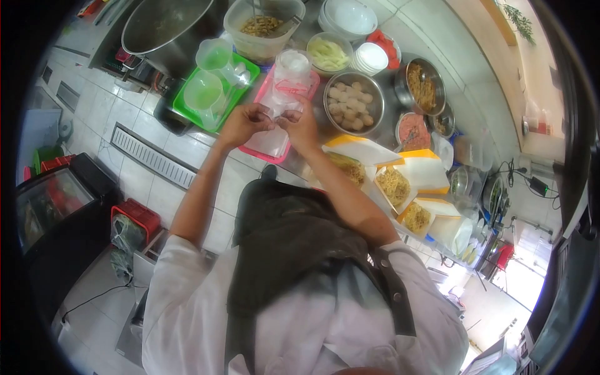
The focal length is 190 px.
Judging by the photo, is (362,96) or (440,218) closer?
(362,96)

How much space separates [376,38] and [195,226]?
71.7 cm

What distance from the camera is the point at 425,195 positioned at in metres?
0.665

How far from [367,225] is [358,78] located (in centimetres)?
45.8

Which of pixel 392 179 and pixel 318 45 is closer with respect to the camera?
pixel 318 45

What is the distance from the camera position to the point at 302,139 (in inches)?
16.08

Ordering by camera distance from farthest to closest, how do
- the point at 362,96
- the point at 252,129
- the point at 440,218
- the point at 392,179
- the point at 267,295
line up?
1. the point at 440,218
2. the point at 392,179
3. the point at 362,96
4. the point at 252,129
5. the point at 267,295

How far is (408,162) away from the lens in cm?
61.0

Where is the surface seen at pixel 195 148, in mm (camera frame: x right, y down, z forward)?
(-853, -306, 1219)

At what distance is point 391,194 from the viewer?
26.12 inches

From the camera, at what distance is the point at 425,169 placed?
571 mm

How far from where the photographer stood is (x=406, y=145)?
0.588 meters

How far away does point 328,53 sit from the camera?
435 millimetres

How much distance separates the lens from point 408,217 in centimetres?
73.3

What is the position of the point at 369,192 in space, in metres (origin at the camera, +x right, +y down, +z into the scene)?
(0.222, 0.012, 0.707)

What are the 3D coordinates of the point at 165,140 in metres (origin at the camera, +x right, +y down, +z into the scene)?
(-1.207, -0.405, 1.219)

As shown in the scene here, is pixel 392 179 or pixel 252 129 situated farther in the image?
pixel 392 179

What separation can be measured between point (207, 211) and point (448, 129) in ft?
3.082

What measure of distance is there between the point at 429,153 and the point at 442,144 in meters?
0.206

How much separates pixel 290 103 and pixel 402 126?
0.388 m

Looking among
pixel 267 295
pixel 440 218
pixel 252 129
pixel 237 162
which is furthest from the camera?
pixel 237 162

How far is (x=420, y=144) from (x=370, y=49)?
0.369 meters

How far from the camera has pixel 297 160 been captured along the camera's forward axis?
1.958ft
